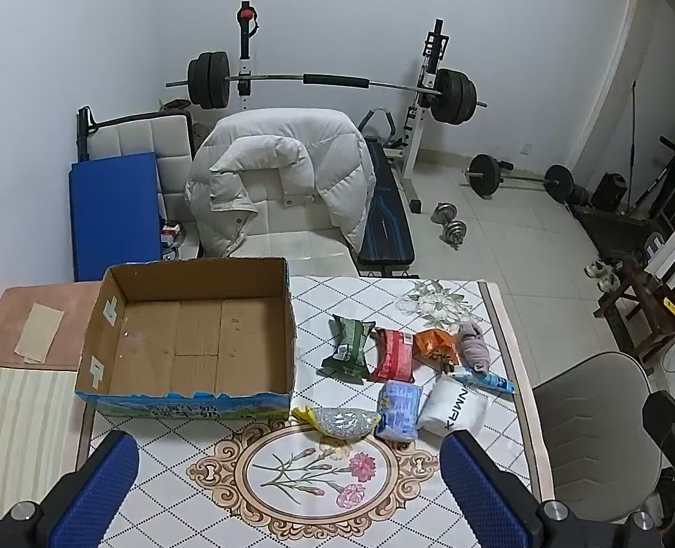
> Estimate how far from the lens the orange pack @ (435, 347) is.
about 24.4 inches
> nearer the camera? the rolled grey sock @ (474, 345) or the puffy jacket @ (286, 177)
the rolled grey sock
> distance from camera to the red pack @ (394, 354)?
about 24.1 inches
